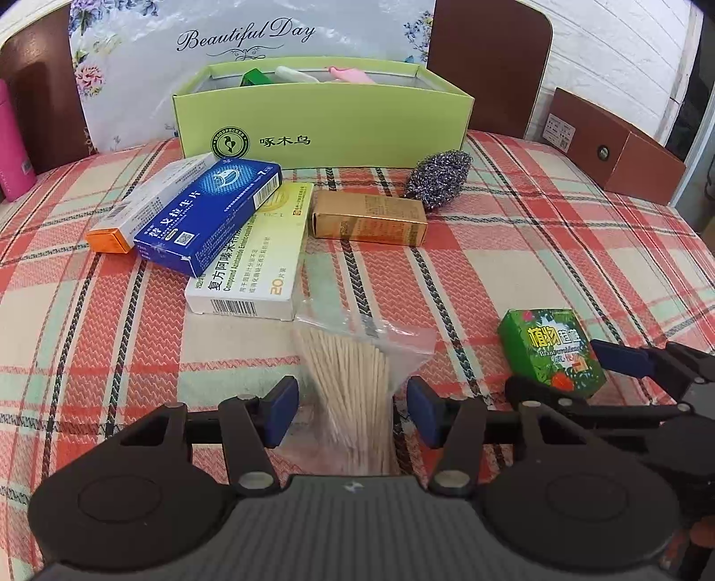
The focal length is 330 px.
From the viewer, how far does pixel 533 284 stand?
0.782 feet

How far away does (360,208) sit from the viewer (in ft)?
0.753

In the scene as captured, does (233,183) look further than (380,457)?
Yes

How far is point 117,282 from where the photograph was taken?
19.7 cm

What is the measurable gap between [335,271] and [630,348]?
0.690 ft

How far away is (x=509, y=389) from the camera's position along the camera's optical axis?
166 millimetres

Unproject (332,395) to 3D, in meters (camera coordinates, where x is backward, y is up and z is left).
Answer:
(-0.147, -0.042, 0.009)

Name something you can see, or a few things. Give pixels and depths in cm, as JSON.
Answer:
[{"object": "blue box", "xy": [210, 215], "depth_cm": 19.2}, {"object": "plaid tablecloth", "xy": [559, 268], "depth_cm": 25.4}, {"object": "orange-ended box", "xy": [148, 206], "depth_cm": 19.6}, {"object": "steel scourer", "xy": [438, 179], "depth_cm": 26.0}, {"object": "open light-green box", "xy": [322, 121], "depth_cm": 26.3}, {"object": "gold box", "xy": [369, 221], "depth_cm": 22.9}]

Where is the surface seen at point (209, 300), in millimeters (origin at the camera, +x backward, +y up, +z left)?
(-181, 1, 84)

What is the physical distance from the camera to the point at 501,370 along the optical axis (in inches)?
7.22

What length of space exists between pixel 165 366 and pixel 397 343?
5.20 inches

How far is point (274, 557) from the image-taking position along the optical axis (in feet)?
0.130

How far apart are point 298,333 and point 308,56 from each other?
1.182ft

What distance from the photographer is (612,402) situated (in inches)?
6.81

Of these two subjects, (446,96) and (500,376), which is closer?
(500,376)

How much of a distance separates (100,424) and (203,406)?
0.218 feet

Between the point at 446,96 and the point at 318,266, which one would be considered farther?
the point at 446,96

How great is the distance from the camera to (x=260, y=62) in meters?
0.320
